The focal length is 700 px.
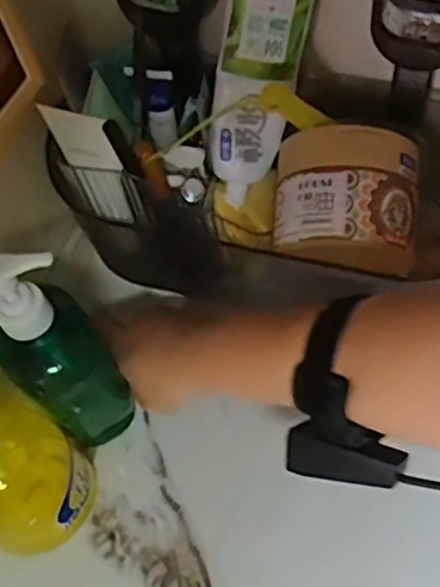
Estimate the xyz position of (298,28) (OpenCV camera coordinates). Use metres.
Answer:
(0.048, -0.157, 0.426)

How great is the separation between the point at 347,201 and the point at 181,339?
135mm

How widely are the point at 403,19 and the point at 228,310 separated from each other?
239 mm

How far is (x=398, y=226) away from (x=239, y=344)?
0.12m

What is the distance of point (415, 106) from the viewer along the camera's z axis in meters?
0.47

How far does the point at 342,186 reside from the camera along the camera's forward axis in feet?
1.42

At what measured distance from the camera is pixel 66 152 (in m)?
0.48

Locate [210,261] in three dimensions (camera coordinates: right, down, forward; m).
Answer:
(-0.006, -0.022, 0.517)

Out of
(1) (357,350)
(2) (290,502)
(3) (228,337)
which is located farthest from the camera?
(2) (290,502)

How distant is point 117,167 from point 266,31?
0.408ft

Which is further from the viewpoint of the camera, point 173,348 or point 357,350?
point 173,348

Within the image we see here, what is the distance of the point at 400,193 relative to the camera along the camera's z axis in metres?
0.44

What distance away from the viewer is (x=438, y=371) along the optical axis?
0.32 meters

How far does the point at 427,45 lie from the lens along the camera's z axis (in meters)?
0.41

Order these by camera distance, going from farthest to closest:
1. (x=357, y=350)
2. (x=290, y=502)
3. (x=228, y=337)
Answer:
1. (x=290, y=502)
2. (x=228, y=337)
3. (x=357, y=350)

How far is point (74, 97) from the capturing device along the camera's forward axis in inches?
18.47

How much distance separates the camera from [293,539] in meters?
0.47

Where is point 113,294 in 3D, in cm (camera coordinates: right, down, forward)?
(-8.8, 0.2, 60.0)

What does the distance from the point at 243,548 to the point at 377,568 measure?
93 mm

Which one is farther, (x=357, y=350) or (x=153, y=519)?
(x=153, y=519)

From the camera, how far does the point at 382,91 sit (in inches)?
18.69

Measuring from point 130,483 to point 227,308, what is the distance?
0.489ft

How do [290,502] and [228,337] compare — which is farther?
[290,502]
